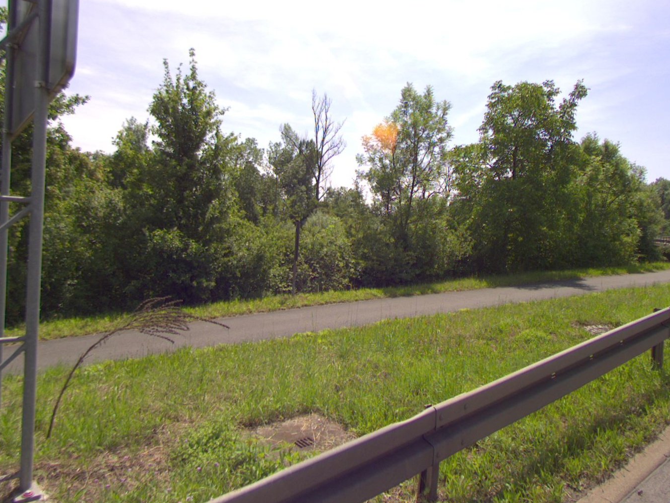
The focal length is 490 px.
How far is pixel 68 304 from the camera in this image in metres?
10.0

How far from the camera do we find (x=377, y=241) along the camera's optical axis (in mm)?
15870

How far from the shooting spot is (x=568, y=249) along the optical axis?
1922cm

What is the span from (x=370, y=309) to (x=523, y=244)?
9430mm

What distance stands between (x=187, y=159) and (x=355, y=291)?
17.2ft

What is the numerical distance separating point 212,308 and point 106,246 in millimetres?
2553

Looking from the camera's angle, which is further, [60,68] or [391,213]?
[391,213]

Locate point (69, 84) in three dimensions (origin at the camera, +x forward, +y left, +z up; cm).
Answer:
(237, 133, 80)

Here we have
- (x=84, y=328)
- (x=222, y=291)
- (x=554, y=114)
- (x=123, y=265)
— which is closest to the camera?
(x=84, y=328)

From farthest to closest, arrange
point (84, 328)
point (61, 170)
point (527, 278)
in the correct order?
1. point (527, 278)
2. point (61, 170)
3. point (84, 328)

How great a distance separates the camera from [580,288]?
574 inches

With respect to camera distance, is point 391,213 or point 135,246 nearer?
point 135,246

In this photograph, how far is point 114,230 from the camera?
10522 mm

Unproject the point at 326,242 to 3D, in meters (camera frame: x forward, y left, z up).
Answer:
(14.77, 0.28, 0.27)

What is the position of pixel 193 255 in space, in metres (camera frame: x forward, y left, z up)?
(11.18, 3.26, -0.08)

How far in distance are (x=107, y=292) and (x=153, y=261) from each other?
1.83 m

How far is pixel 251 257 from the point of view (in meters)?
12.2

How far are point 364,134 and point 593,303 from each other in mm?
9338

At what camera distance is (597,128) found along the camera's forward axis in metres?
23.5

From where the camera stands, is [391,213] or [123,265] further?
[391,213]

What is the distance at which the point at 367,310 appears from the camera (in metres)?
10.6

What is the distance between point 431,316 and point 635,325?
130 inches

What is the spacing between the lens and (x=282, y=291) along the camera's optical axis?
12.8 meters
